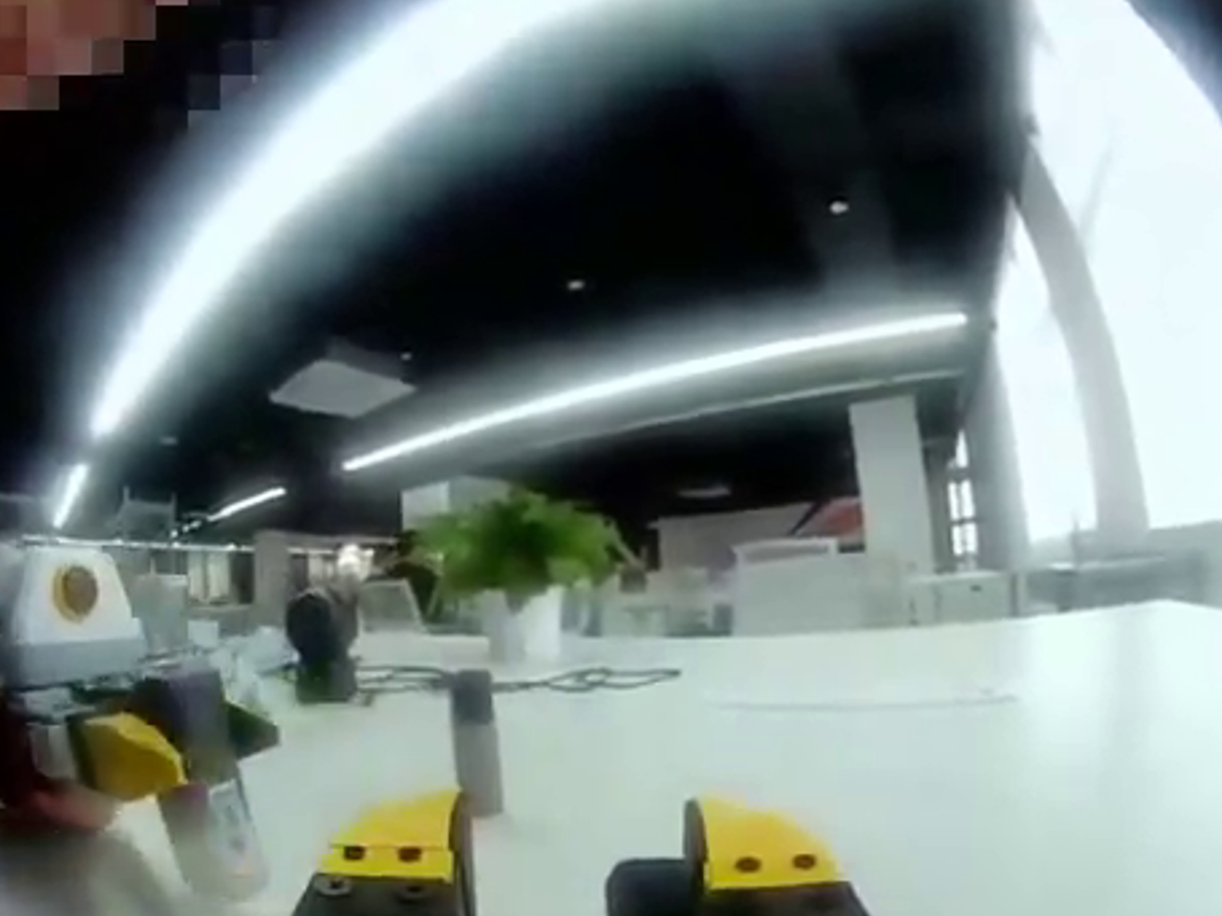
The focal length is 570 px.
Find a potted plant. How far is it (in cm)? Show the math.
Location: (506, 552)
Opposite edges: (478, 601), (585, 511)
Apparent size = √((585 − 478)² + (601 − 511)²) = 140 px
Physical size ≈ 24.6 cm
Depth = focal length × physical size / apparent size = 570 × 24.6 / 140 = 100.2 cm
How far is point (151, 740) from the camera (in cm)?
11.5
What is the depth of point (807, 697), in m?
0.540
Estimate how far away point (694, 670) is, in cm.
80.0
